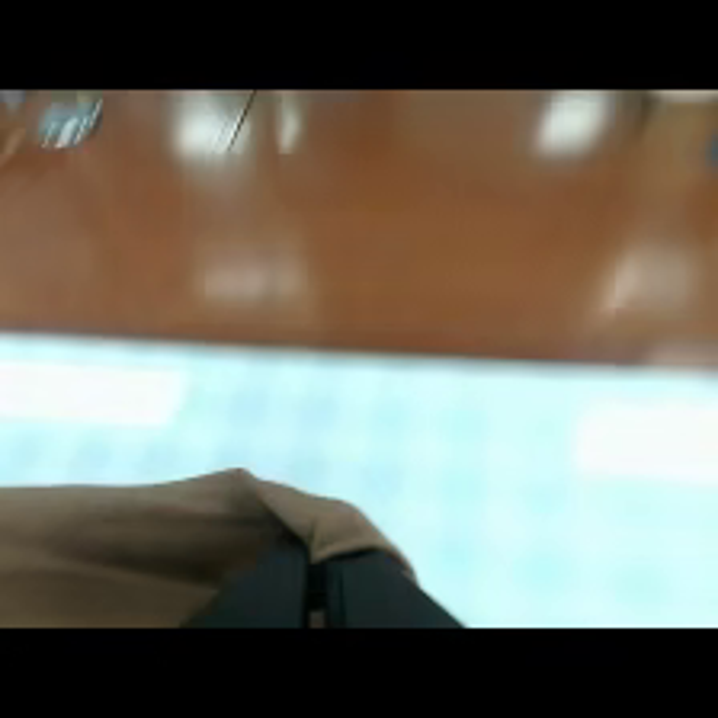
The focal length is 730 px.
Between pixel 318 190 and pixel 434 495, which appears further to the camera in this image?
pixel 318 190

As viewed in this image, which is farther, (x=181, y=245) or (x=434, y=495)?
(x=181, y=245)

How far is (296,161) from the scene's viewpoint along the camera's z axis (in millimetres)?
1078

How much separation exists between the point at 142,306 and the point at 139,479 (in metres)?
0.262

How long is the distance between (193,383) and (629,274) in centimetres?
52.1

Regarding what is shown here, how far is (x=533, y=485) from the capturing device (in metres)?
0.698

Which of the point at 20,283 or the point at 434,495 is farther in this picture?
the point at 20,283

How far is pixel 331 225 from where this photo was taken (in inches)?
38.56

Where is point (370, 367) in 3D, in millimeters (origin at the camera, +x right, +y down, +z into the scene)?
(65, -36, 821)

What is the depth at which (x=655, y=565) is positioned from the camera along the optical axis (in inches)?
24.86

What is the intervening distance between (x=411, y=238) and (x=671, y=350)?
1.110 feet

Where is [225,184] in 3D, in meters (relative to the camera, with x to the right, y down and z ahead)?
(-0.124, -0.312, 1.066)

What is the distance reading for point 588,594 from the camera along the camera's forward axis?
2.053ft

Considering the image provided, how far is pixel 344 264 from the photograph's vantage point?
929mm

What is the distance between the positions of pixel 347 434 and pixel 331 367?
0.098 metres

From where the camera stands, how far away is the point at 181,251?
0.985m

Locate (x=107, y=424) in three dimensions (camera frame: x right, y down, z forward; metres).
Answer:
(-0.227, 0.029, 0.816)

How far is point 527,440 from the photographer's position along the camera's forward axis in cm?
73.1

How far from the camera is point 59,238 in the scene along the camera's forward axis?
1.036 metres

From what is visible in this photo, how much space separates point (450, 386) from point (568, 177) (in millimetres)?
391

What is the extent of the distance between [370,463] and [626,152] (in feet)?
1.965
